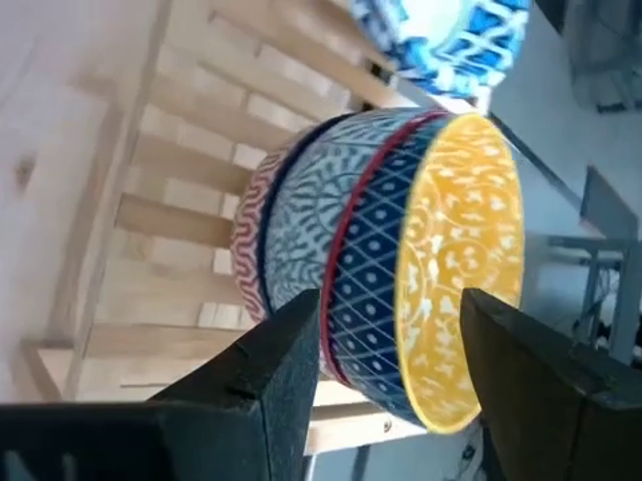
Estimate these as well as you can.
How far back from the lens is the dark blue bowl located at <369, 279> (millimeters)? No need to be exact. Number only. 131
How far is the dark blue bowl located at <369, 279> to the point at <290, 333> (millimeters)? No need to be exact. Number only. 53
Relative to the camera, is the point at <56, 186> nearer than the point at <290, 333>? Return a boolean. false
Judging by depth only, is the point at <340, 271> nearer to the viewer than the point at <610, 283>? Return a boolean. true
